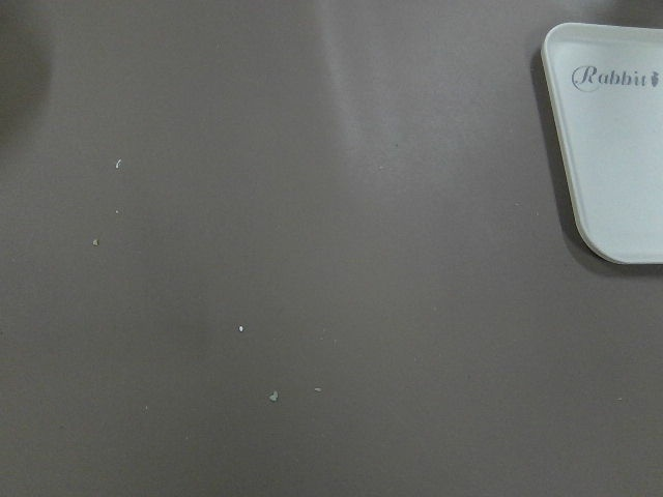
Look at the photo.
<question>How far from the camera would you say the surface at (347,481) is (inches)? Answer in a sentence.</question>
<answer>The camera is separated from the surface at (347,481) by 11.6in.</answer>
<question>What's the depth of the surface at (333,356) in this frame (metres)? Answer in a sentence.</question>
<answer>The camera sees the surface at (333,356) at a depth of 0.318m.</answer>
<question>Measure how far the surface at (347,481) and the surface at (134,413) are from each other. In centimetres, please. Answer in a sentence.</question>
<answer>The distance separating the surface at (347,481) and the surface at (134,413) is roughly 13.7cm.</answer>
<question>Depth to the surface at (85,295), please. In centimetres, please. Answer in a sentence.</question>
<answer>In this image, the depth of the surface at (85,295) is roughly 30.9cm.</answer>
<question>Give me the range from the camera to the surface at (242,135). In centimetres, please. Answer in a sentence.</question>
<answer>The estimated depth of the surface at (242,135) from the camera is 35.8cm.</answer>
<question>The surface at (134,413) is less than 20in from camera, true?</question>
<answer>Yes.</answer>
